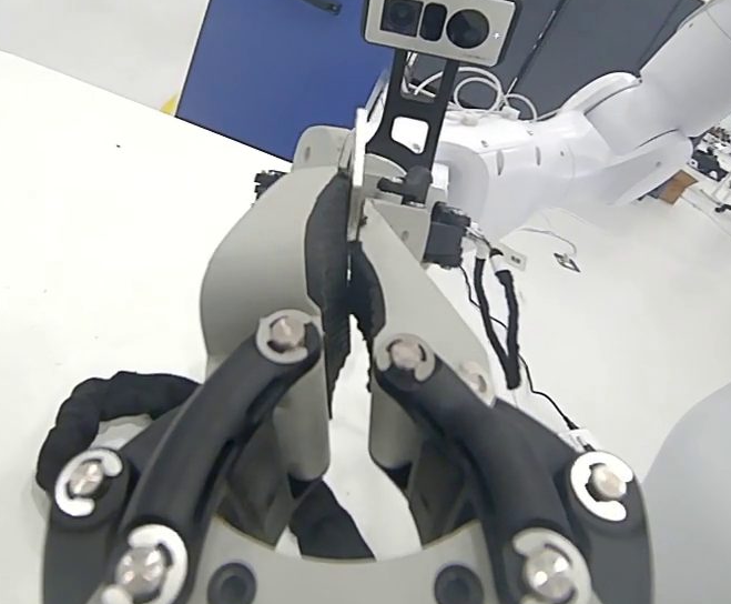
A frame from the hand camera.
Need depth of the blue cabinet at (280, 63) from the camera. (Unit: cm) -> The depth is 106.0 cm.
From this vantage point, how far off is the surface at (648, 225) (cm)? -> It's about 394.0 cm away.
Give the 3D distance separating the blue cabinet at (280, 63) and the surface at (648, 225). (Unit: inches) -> 144.9 in or so.
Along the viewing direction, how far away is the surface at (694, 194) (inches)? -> Close to 216.0 in.
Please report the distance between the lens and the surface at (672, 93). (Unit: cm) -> Around 40.3 cm.
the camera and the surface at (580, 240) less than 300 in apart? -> yes
